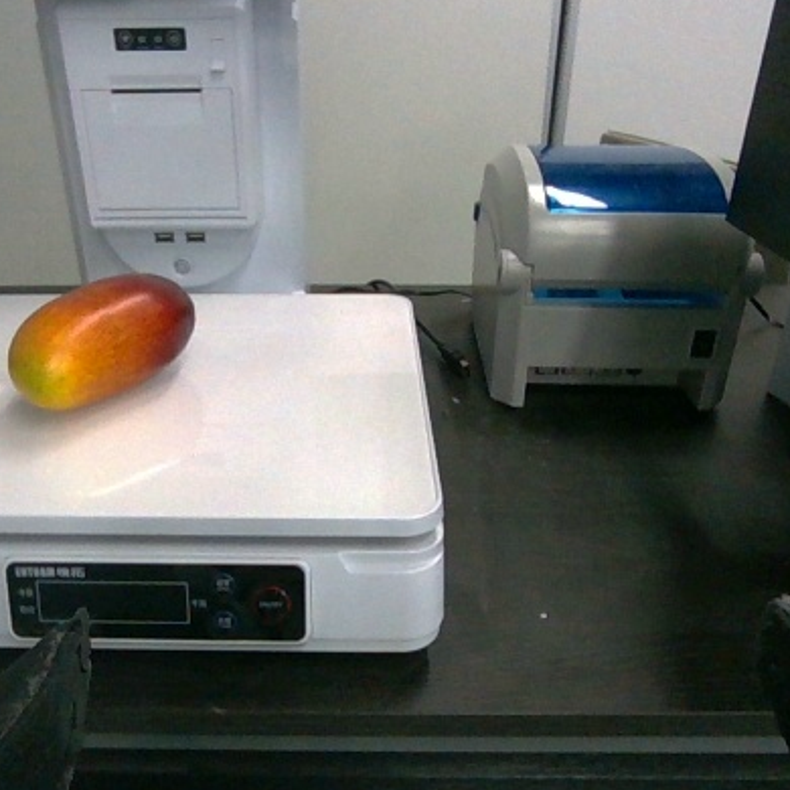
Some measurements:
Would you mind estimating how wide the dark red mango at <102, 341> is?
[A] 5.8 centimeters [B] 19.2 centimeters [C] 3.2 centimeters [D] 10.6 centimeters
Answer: A
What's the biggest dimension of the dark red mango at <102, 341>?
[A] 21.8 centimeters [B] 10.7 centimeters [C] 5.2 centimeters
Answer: B
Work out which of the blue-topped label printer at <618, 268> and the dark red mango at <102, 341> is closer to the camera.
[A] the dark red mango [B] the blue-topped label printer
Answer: A
